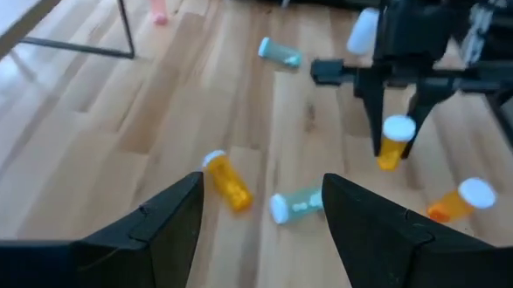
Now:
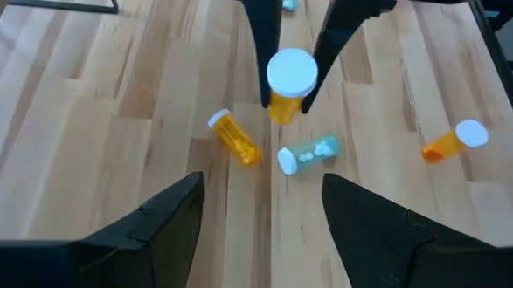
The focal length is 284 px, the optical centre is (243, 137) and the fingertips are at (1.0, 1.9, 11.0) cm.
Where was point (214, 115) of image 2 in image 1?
[209, 155]
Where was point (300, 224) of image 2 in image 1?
[287, 271]
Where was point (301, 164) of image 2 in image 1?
[294, 213]
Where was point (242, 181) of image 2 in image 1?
[231, 225]
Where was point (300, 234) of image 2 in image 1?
[286, 279]
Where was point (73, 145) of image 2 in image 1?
[68, 172]
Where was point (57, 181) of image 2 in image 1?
[45, 204]
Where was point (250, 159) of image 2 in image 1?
[241, 203]
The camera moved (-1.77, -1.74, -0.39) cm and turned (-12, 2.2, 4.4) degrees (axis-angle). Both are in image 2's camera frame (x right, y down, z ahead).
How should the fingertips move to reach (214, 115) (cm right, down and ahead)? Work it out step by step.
Same point in image 1: (209, 155)
Lens distortion: small
With the camera's turn undone = (209, 155) rotated by (12, -2.2, -4.4) degrees = (197, 98)
Disparity in x = 197 - 214 = -17 px
Pixels from centre = 197 - 243 = -46 px
Depth = (focal length × move right - pixels from centre × move ahead) / disparity = (284 × (-1.77) - (-46) × (-0.39)) / (-17) = (-502.68 - 17.94) / (-17) = -520.62 / (-17) = 30.6 cm
Right of the camera = (x - centre x) × depth / focal length = (214 - 243) × 30.6 / 284 = -3.1 cm
Down from the camera = (y - centre y) × depth / focal length = (115 - 137) × 30.6 / 284 = -2.4 cm
Offset = (right, down, depth) - fingertips = (-3.1, -2.4, 30.6) - (1.0, 1.9, 11.0) = (-4.1, -4.3, 19.6) cm
Would closing now pinch that exact spot? no
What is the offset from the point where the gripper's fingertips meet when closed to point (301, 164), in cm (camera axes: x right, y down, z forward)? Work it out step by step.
Same point in image 1: (294, 213)
Lens distortion: small
With the camera's turn undone = (294, 213) rotated by (12, -2.2, -4.4) degrees = (285, 148)
Disparity in x = 285 - 301 = -16 px
Pixels from centre = 285 - 243 = 42 px
Depth = (focal length × move right - pixels from centre × move ahead) / disparity = (284 × (-1.77) - 42 × (-0.39)) / (-16) = (-502.68 - (-16.38)) / (-16) = -486.3 / (-16) = 30.4 cm
Right of the camera = (x - centre x) × depth / focal length = (301 - 243) × 30.4 / 284 = 6.2 cm
Down from the camera = (y - centre y) × depth / focal length = (164 - 137) × 30.4 / 284 = 2.9 cm
Offset = (right, down, depth) - fingertips = (6.2, 2.9, 30.4) - (1.0, 1.9, 11.0) = (5.2, 1.0, 19.4) cm
Would closing now pinch that exact spot? no
